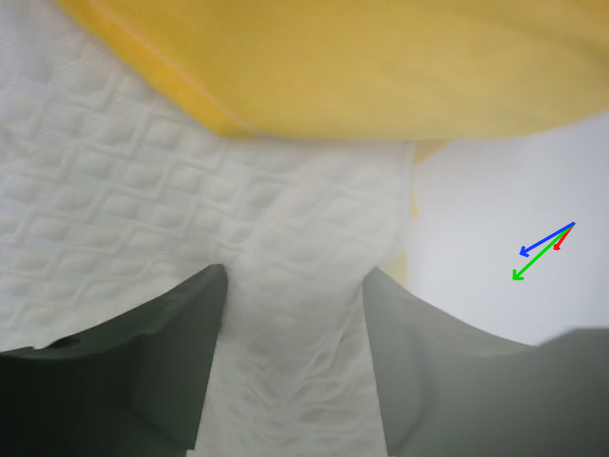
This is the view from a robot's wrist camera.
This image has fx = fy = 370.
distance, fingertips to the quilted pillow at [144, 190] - 6.5 centimeters
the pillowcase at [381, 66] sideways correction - right by 2.7 centimeters
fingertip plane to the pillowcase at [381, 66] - 2.1 centimeters
